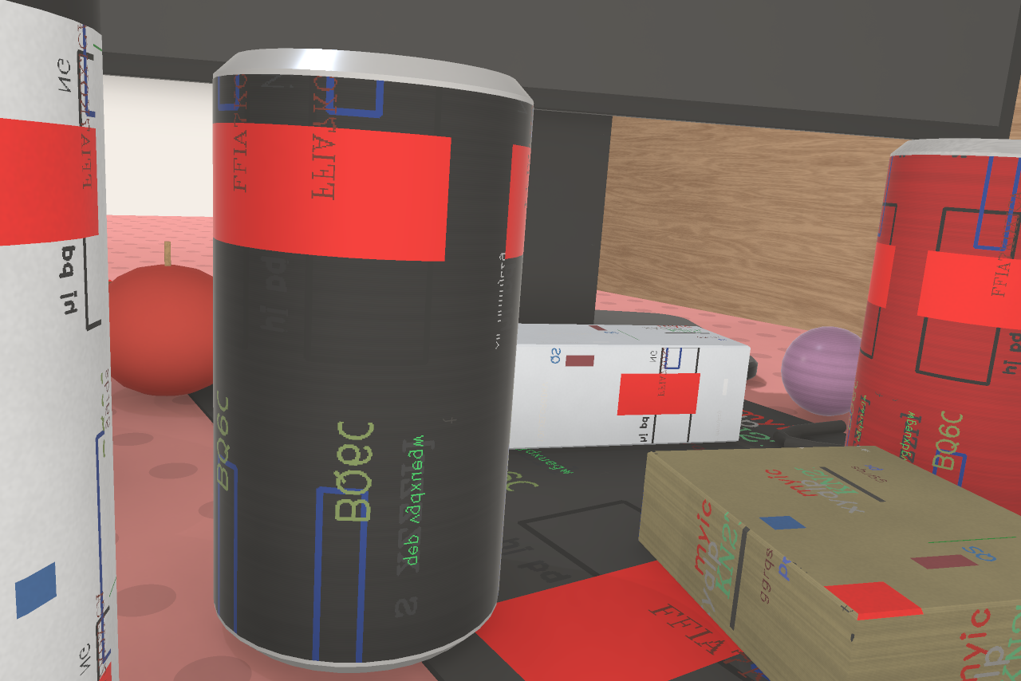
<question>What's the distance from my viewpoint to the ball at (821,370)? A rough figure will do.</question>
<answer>The camera sees the ball at (821,370) at a depth of 374 millimetres.</answer>
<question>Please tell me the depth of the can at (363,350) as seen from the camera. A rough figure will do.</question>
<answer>The z-distance from the camera to the can at (363,350) is 151 millimetres.</answer>
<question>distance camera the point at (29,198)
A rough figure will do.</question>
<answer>Seen from the camera, the point at (29,198) lies at a depth of 92 millimetres.</answer>
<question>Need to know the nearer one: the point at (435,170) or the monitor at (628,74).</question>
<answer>Comparing the point at (435,170) with the monitor at (628,74), the nearer to the camera is the point at (435,170).</answer>
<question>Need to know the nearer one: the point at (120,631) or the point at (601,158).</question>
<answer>Of the point at (120,631) and the point at (601,158), the lower depth value goes to the point at (120,631).</answer>
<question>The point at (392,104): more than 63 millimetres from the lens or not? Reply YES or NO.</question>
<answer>YES</answer>
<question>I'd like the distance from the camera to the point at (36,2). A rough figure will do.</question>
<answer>The depth of the point at (36,2) is 90 millimetres.</answer>
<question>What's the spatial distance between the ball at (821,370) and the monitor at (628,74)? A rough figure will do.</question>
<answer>Going straight from the ball at (821,370) to the monitor at (628,74) covers 219 millimetres.</answer>
